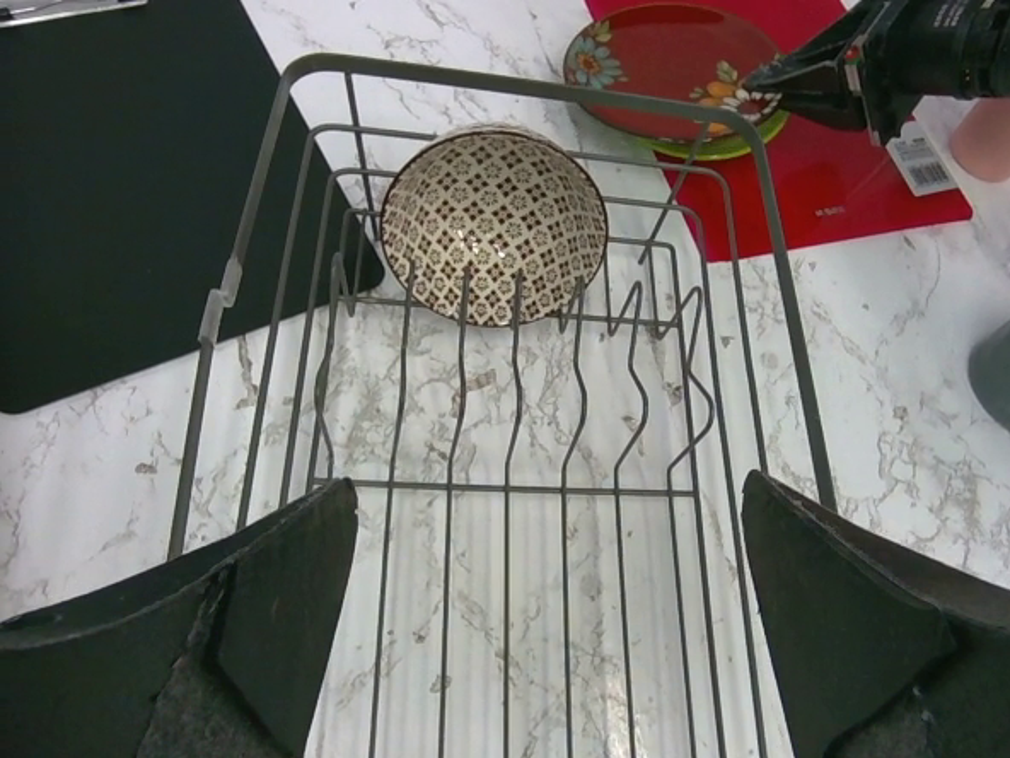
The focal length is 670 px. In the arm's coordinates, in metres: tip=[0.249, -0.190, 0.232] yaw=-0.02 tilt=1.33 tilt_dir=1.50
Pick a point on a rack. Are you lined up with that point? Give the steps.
Rack: at (548, 656)
Where the gripper would land if lowered vertically: (469, 632)
Gap right in the image ≈ 0.041 m
Gap up in the image ≈ -0.011 m
Image right, in the arm's axes = (cos(yaw), sin(yaw)) = (cos(-0.02), sin(-0.02)) = (1.000, -0.020)
Image up, in the arm's axes = (-sin(yaw), cos(yaw)) = (0.020, 1.000)
Move = gap right · image right + gap up · image up = 0.041 · (1.000, -0.020) + (-0.011) · (0.020, 1.000) = (0.041, -0.012) m
Goal = tip + move = (0.249, -0.190) + (0.041, -0.012) = (0.290, -0.202) m
Length of the move = √(0.041² + (-0.012)²) = 0.043 m
Lined up (within 0.02 m)? 0.043 ≥ 0.02, so no
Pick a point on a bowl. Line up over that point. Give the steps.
Bowl: at (490, 209)
Where the gripper would land if lowered vertically: (469, 632)
Gap right in the image ≈ -0.007 m, ignoring height (the point only appears right of the landing spot because of the viewpoint)
Gap up in the image ≈ 0.194 m
Image right, in the arm's axes = (cos(yaw), sin(yaw)) = (cos(-0.02), sin(-0.02)) = (1.000, -0.020)
Image up, in the arm's axes = (-sin(yaw), cos(yaw)) = (0.020, 1.000)
Move = gap right · image right + gap up · image up = -0.007 · (1.000, -0.020) + 0.194 · (0.020, 1.000) = (-0.003, 0.194) m
Goal = tip + move = (0.249, -0.190) + (-0.003, 0.194) = (0.246, 0.004) m
Length of the move = √((-0.003)² + 0.194²) = 0.194 m
Lined up already (within 0.02 m)? 0.194 ≥ 0.02, so no
